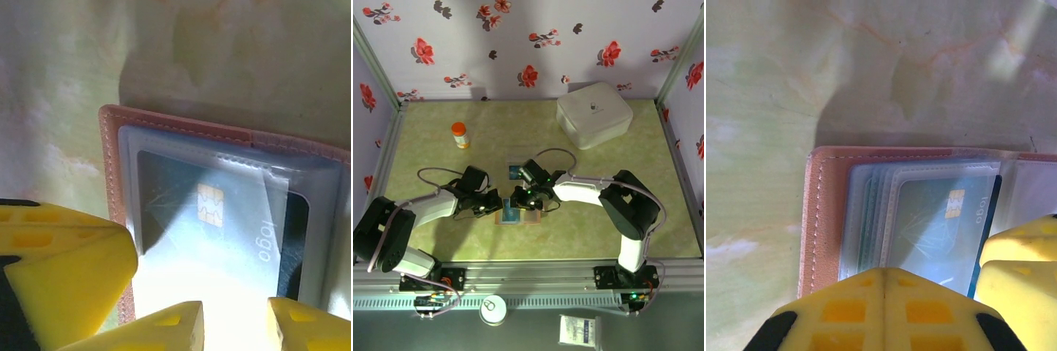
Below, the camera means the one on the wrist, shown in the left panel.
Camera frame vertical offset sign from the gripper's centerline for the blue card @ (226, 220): up
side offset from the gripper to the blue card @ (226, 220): left 2 millimetres
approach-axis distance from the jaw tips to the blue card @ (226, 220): 13 millimetres
